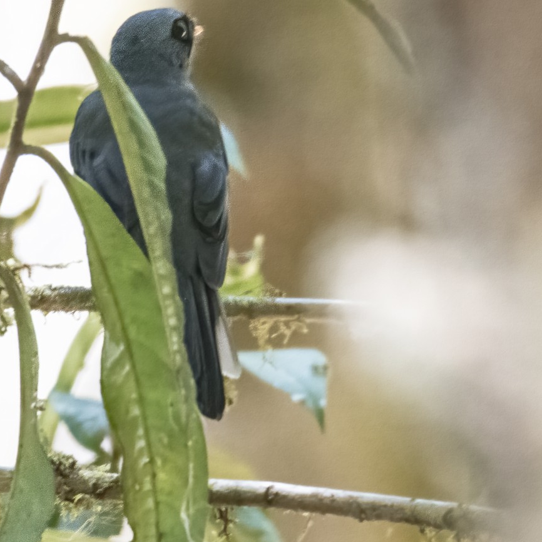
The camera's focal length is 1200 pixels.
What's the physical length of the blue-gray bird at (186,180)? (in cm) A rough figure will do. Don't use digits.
Sixteen centimetres
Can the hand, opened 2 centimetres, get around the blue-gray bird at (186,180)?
No
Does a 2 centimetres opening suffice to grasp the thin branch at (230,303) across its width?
Yes
